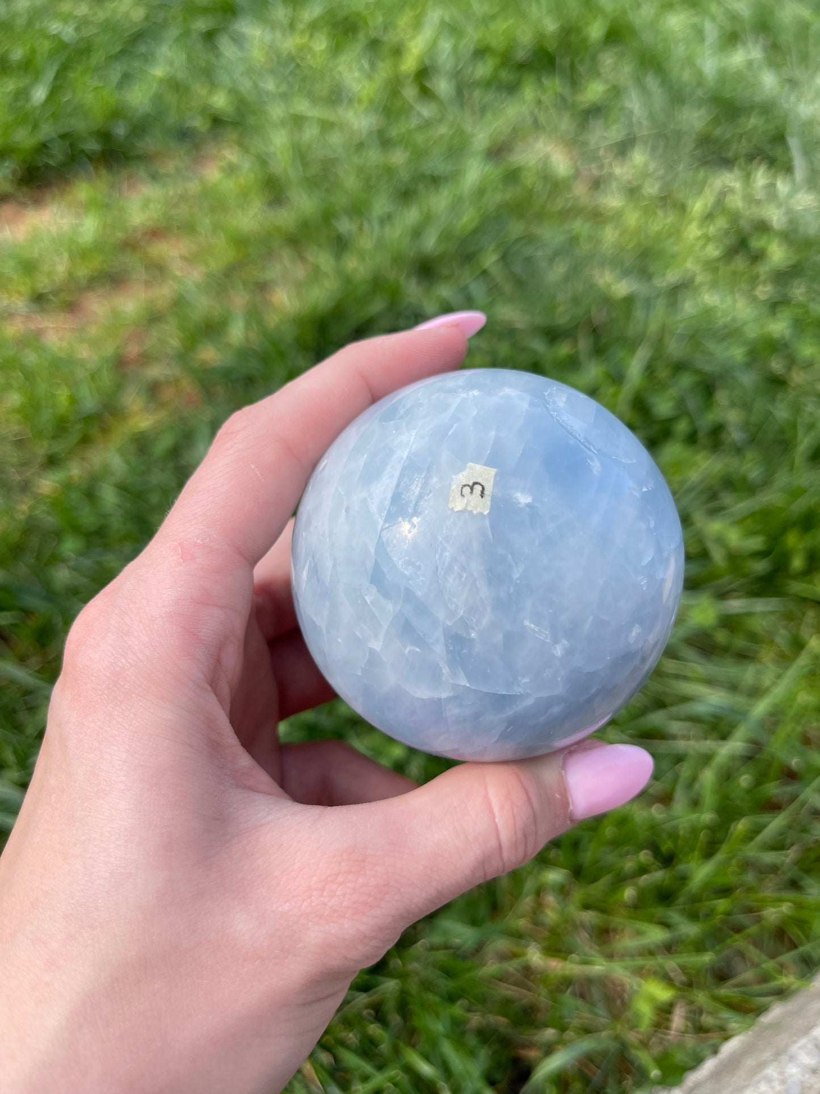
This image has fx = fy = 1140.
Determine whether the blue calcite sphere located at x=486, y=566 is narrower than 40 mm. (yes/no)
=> no
